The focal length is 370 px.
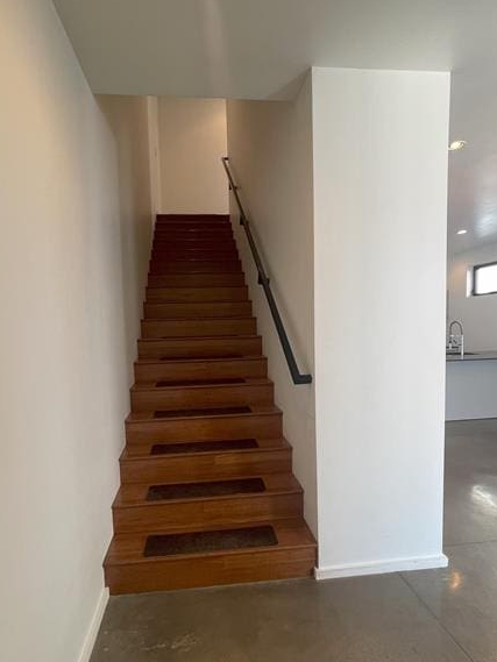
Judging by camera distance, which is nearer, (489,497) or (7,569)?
(7,569)

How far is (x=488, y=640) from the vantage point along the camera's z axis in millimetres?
1455

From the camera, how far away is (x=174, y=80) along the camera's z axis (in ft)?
6.05

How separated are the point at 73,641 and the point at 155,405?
4.85 feet

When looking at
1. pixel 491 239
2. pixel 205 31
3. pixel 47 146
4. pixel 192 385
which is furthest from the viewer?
pixel 491 239

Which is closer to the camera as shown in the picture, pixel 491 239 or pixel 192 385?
pixel 192 385

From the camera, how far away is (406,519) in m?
1.89

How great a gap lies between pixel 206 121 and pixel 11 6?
5368 millimetres

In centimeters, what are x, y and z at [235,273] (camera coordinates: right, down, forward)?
(-15, -58, 395)

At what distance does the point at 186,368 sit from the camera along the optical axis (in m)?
2.87

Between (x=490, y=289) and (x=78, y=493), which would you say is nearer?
(x=78, y=493)

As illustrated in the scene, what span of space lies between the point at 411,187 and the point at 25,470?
6.48 feet

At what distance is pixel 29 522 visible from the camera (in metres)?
0.97

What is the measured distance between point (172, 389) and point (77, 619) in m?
1.48

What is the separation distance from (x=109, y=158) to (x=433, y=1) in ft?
5.57

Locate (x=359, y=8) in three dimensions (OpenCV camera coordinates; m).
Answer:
(0.40, -1.18, 1.48)

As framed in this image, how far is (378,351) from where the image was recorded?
1.86 meters

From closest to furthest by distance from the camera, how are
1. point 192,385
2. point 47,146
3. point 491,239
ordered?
point 47,146
point 192,385
point 491,239

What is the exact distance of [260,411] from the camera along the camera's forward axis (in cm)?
250

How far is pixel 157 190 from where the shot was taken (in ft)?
16.7

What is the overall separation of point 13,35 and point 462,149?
303 cm

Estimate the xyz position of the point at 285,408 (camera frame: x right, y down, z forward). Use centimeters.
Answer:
(23, 52, 238)

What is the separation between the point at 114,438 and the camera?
202 centimetres
